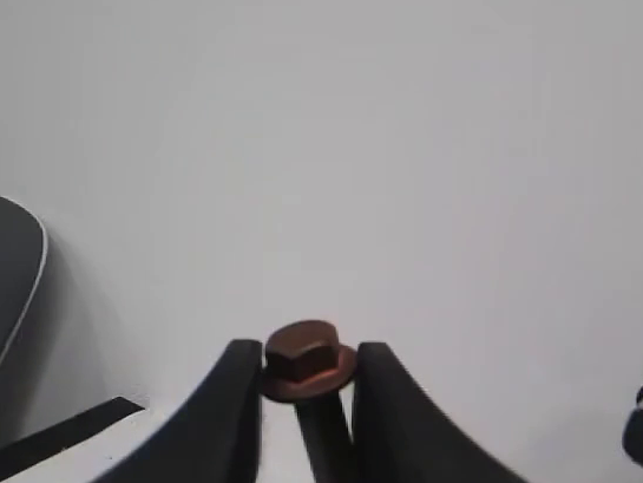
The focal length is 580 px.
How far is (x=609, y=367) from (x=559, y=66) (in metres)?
0.323

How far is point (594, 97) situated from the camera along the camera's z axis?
1.993 ft

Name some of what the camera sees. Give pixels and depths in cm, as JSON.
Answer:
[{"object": "bolt", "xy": [307, 366], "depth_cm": 11.3}]

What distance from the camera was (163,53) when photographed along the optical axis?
2.701 feet

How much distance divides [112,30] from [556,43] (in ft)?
2.014

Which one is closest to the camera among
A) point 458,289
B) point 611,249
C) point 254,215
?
point 611,249

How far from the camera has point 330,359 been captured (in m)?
0.115

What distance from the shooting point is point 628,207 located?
0.617m

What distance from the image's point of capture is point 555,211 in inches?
25.33

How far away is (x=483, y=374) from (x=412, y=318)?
10.3 cm

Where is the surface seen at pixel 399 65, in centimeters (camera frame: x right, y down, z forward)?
(9.1, -20.6, 68.0)

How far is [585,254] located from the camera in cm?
63.9

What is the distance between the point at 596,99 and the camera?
60.7 centimetres

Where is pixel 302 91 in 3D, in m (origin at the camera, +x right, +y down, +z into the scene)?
(-0.024, -0.192, 0.739)

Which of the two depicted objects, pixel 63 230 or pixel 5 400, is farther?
pixel 5 400

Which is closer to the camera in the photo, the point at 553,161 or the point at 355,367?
the point at 355,367

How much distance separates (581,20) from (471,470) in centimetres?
62.7

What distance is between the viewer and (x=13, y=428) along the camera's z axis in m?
1.043
